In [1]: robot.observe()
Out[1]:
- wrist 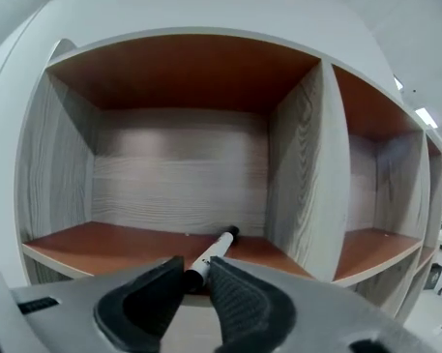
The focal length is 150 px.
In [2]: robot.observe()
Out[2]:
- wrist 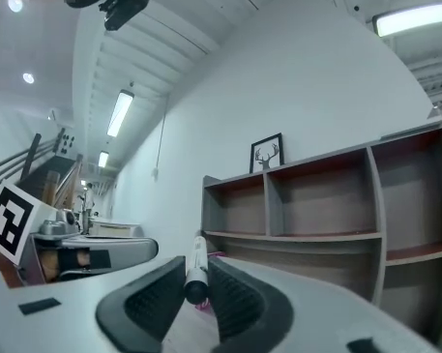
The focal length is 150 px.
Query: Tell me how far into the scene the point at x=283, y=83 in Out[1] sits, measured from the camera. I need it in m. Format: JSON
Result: {"result_m": 0.162}
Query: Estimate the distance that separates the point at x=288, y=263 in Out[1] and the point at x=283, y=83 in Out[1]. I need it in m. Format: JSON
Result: {"result_m": 0.206}
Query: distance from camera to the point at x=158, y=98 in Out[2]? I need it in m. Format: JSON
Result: {"result_m": 1.993}
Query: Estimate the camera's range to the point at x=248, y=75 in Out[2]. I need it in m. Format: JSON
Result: {"result_m": 0.857}
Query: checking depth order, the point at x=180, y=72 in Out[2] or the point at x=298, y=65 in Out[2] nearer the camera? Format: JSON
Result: {"result": "point at x=298, y=65 in Out[2]"}
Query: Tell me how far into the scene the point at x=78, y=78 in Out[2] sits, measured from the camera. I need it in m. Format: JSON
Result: {"result_m": 1.133}
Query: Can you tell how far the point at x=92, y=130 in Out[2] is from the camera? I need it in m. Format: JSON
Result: {"result_m": 2.423}
